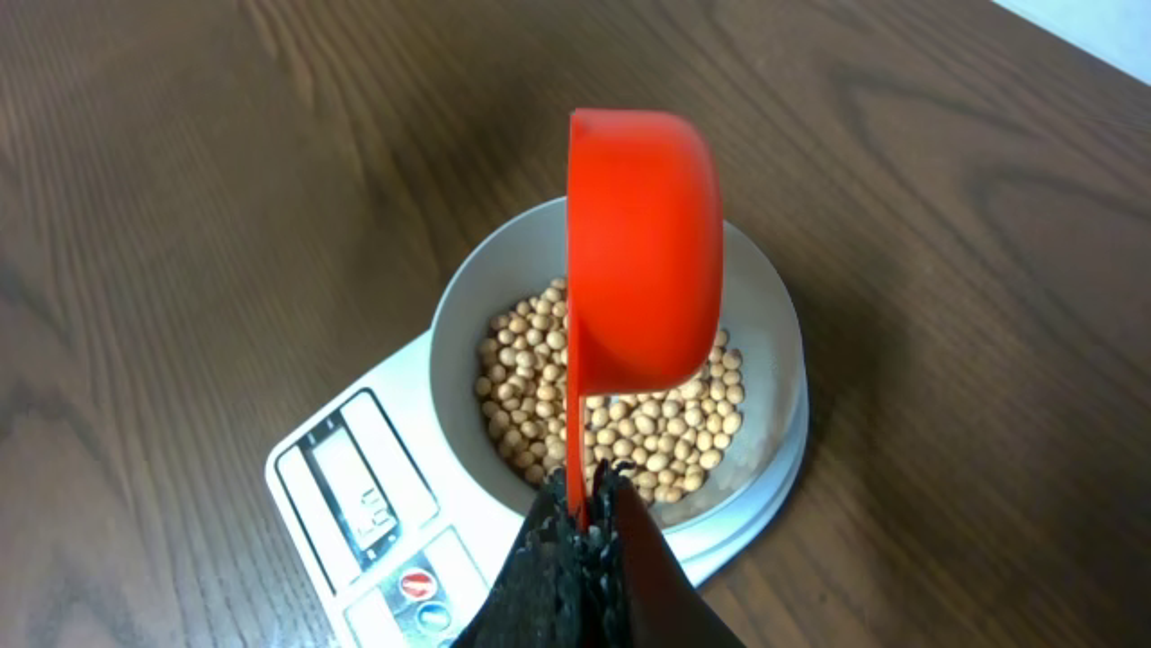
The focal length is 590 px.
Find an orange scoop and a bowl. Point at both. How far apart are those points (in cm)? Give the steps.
Orange scoop: pixel (644, 218), depth ~ 10.3 cm
Bowl: pixel (509, 269), depth ~ 22.2 cm
Difference in the image plane ~ 3.6 cm
Depth difference = 22.2 - 10.3 = 11.9 cm
Total distance = sqrt(difference in the image plane**2 + depth difference**2) = sqrt(3.6**2 + 11.9**2) = 12.4 cm
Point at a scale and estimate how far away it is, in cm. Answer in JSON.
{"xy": [401, 531], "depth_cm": 23.5}
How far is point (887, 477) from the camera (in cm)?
23.9
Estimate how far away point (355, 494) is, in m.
0.246
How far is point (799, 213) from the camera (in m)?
0.295
